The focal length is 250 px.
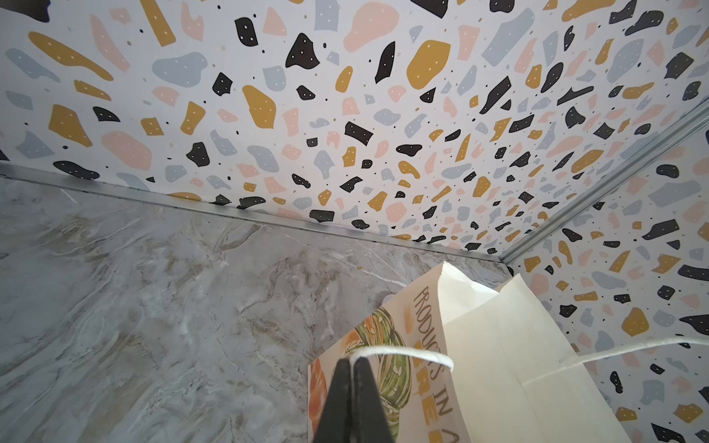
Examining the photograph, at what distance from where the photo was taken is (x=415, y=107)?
41.5 centimetres

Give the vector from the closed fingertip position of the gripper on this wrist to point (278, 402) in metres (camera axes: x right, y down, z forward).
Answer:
(-0.091, 0.151, 0.220)

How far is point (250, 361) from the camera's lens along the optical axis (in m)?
0.329

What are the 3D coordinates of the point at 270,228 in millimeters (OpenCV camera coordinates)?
(-155, -8, 477)

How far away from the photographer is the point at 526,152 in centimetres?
53.6

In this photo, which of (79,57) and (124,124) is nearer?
(79,57)

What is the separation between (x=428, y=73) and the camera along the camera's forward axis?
37.8cm

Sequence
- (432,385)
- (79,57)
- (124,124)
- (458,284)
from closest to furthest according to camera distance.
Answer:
1. (432,385)
2. (458,284)
3. (79,57)
4. (124,124)

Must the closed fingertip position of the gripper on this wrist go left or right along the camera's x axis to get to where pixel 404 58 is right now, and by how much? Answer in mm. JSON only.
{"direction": "right", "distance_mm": 78}

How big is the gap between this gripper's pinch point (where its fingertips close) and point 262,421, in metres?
0.278

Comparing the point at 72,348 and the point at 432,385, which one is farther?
the point at 72,348

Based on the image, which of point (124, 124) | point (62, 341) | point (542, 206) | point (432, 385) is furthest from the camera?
point (542, 206)

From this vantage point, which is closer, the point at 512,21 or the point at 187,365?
the point at 187,365

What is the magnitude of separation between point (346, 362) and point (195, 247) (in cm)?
38.6

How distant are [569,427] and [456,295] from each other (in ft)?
0.357

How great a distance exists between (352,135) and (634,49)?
1.594ft

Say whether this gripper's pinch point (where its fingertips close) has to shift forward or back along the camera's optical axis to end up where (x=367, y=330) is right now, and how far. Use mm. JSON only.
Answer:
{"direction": "forward", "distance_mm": 117}

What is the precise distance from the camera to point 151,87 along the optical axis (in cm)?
32.2

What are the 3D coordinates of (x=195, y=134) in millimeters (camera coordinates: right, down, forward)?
(-236, -140, 377)

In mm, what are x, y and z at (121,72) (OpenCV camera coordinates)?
(-283, -185, 305)

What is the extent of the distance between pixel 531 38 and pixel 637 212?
0.537 metres

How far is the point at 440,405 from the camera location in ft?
0.402

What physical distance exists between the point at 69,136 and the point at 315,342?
0.444m

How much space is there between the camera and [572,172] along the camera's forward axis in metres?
0.608

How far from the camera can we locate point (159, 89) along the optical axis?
0.325 meters

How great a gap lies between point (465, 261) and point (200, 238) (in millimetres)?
653

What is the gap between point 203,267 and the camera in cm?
37.5
